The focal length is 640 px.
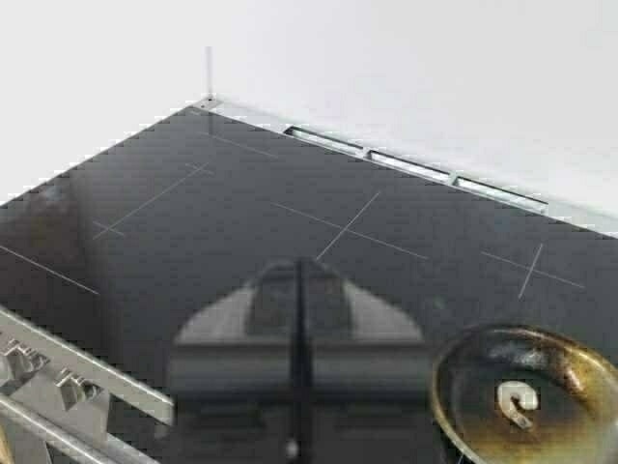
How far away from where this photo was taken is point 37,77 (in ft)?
3.424

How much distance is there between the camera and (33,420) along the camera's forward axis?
0.716 m

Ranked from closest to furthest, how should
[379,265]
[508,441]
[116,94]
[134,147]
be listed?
[508,441], [379,265], [134,147], [116,94]

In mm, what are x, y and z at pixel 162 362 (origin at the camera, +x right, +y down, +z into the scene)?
(-141, 103, 611)

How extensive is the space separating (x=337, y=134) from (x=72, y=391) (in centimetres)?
56.7

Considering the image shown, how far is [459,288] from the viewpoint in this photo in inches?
28.98

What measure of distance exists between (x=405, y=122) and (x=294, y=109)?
185 millimetres

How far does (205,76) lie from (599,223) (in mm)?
657

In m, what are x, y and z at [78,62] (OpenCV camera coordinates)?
(-0.404, -0.334, 1.116)

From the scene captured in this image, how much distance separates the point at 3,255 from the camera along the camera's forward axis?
0.713 m

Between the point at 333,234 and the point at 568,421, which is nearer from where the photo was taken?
the point at 568,421

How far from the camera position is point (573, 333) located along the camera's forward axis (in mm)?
693

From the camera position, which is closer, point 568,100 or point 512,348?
point 512,348

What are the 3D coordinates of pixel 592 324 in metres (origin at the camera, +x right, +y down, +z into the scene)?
(0.311, 0.077, 0.709)

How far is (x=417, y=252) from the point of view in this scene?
0.788m

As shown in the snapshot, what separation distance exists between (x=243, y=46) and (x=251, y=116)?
0.110 meters

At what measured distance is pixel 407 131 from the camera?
3.204ft

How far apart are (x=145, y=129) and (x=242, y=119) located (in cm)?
15.8

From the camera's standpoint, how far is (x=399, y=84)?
0.941 meters

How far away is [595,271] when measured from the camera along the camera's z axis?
79.2 centimetres

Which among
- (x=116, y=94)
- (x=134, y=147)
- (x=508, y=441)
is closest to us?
(x=508, y=441)

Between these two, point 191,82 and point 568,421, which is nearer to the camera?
point 568,421

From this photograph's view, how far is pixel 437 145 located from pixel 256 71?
0.315m
